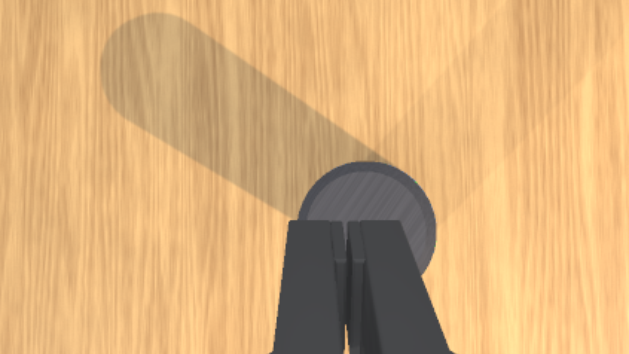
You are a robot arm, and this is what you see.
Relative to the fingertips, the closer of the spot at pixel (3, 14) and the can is the can.
